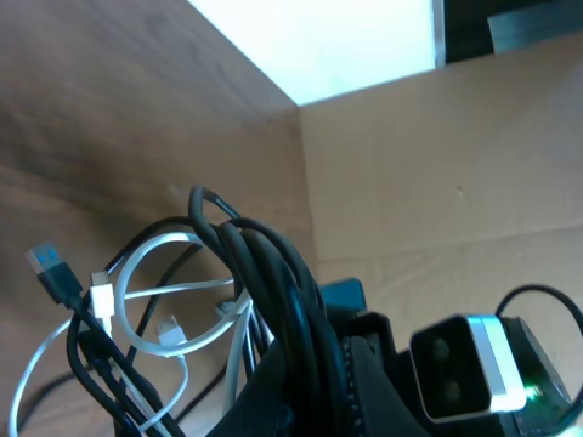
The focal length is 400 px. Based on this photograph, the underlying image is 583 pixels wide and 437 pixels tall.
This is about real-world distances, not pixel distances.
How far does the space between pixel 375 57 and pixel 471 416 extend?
0.81 m

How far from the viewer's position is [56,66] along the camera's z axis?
38.2cm

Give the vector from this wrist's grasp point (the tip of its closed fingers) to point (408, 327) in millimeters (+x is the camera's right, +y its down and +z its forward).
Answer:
(266, 218, 800)

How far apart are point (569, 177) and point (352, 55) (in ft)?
1.71

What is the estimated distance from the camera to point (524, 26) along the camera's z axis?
2.722 feet

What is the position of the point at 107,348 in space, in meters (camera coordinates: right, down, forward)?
(-0.105, 0.075, 0.234)

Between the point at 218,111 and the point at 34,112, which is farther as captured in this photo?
the point at 218,111

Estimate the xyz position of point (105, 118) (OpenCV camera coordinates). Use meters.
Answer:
(-0.194, -0.105, 0.426)

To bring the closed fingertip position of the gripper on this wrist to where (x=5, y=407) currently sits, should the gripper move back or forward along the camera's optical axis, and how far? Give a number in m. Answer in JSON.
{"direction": "forward", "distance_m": 0.203}

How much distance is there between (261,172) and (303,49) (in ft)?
0.85

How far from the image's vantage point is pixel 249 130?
0.75m

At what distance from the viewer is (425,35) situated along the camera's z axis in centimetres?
77.2

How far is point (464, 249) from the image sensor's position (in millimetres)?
859

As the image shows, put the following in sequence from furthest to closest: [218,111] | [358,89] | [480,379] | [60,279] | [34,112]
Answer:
[358,89]
[218,111]
[34,112]
[60,279]
[480,379]

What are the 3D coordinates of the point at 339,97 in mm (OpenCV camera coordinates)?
(123, -307, 997)

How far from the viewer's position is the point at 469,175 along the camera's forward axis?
2.824 feet

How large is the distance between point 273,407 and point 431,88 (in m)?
0.97

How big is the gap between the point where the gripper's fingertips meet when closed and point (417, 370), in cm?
11.9

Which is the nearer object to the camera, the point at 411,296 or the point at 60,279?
the point at 60,279

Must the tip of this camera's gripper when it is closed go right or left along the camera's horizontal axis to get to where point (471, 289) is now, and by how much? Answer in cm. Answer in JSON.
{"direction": "right", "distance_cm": 39.5}

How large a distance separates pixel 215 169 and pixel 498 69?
26.47 inches

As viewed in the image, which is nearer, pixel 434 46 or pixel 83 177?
pixel 83 177

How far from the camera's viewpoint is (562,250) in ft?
2.56

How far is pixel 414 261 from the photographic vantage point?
0.90 metres

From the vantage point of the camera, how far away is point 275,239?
103 mm

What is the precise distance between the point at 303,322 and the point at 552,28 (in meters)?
1.01

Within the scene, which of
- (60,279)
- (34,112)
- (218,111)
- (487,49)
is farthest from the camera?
(487,49)
